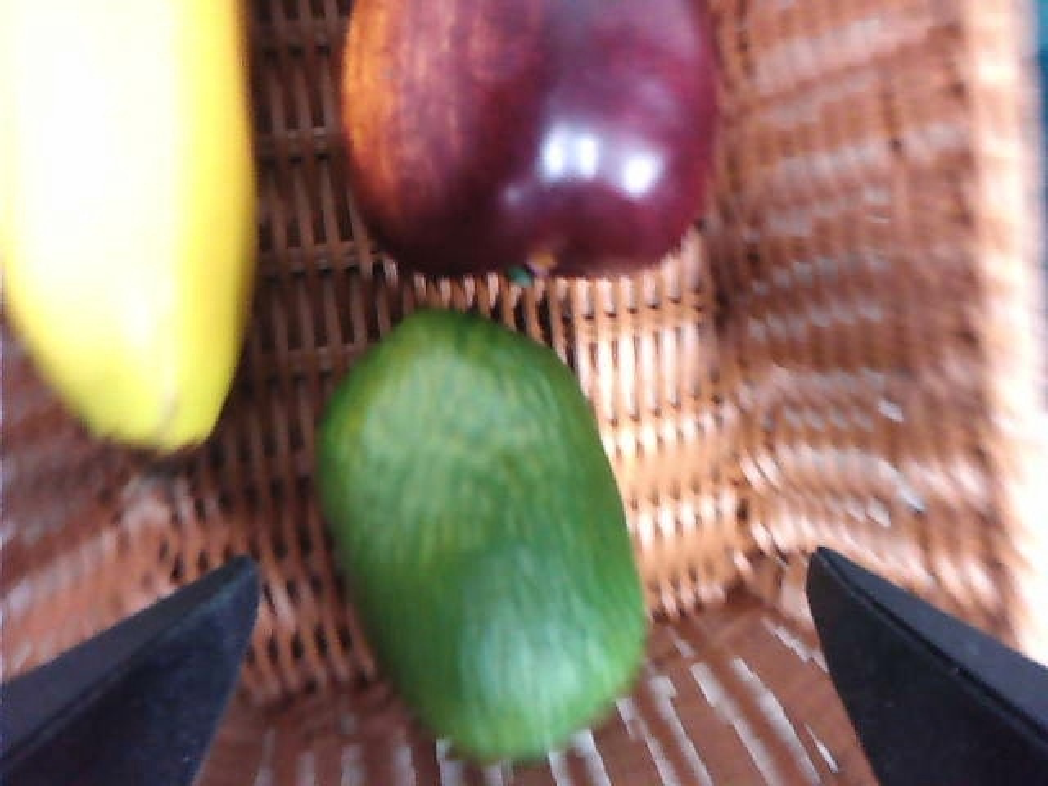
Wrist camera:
[request] The camera defines the axes x right, y down, z forward. What's the position of the avocado relative to it in centimetres?
[reply] [-0.8, 2.2, 11.8]
